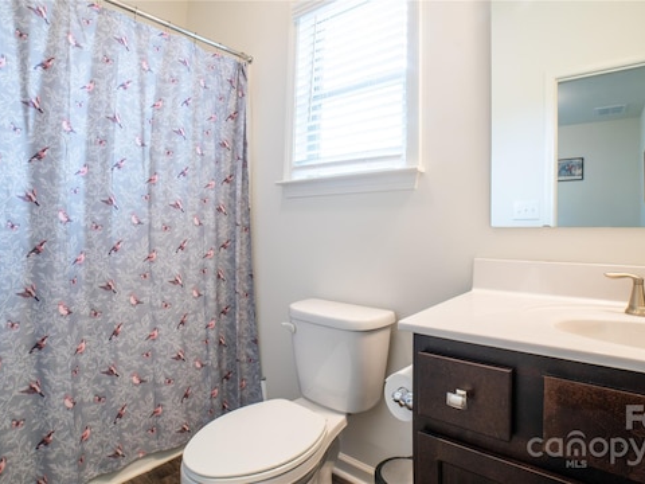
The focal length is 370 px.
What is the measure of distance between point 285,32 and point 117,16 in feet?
2.32

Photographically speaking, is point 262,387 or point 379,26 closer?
point 379,26

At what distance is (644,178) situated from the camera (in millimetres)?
977

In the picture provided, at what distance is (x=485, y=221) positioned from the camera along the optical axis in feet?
3.97

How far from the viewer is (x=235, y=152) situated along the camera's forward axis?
1867mm

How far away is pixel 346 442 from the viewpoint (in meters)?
1.58

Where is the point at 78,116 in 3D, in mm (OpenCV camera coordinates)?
(-894, -462, 1390)

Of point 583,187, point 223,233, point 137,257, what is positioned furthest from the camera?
point 223,233

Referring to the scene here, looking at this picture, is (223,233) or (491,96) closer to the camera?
(491,96)

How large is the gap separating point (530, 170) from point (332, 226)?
780 mm

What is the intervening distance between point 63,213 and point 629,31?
6.14ft

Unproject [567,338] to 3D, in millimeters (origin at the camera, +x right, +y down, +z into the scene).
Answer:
(471, 184, 692)

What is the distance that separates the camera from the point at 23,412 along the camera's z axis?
50.7 inches

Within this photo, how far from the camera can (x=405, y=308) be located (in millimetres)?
1385

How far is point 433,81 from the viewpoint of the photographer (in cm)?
132

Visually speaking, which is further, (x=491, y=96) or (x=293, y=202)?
(x=293, y=202)

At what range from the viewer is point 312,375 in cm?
143

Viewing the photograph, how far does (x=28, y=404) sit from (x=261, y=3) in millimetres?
1985

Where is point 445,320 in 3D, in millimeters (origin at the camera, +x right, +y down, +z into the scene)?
(281, 179, 830)

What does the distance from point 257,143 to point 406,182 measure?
0.89 metres

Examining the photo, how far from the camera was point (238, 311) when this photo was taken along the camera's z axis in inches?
73.1

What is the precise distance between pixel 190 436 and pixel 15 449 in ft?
2.14

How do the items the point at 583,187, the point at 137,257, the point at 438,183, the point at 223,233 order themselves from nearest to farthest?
the point at 583,187
the point at 438,183
the point at 137,257
the point at 223,233
